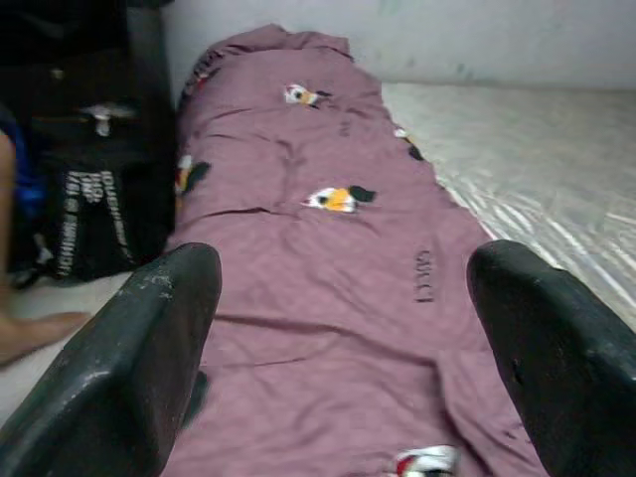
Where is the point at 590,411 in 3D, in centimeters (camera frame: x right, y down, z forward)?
(4.0, 2.6, 5.9)

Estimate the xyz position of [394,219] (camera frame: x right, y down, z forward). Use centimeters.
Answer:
(12.4, -3.4, 68.5)

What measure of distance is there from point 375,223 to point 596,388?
24.33 inches

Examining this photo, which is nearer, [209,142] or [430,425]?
[430,425]

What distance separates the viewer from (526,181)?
2.927ft

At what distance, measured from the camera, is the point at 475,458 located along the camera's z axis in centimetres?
34.6

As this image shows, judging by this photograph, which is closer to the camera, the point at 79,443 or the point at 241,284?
the point at 79,443

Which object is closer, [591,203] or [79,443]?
[79,443]

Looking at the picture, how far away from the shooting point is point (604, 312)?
65 mm

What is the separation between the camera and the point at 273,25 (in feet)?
4.00

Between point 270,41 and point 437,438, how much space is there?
1.15 m

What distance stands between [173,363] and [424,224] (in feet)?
2.10

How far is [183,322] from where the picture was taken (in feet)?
0.25

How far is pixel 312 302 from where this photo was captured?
1.709 ft

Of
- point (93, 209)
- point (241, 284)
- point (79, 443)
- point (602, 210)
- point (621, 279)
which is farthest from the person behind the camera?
point (93, 209)

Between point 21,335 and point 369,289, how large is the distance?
77.8 cm

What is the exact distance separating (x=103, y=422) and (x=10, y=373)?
1092mm

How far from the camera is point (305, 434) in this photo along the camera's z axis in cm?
38.8

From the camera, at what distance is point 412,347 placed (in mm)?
479

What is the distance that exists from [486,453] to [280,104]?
0.89m

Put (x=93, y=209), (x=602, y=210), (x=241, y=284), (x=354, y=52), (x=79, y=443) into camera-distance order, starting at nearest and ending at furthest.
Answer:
(x=79, y=443)
(x=241, y=284)
(x=602, y=210)
(x=93, y=209)
(x=354, y=52)

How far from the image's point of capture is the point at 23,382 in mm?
875

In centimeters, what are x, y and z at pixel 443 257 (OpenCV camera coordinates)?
(18.8, 2.9, 61.5)
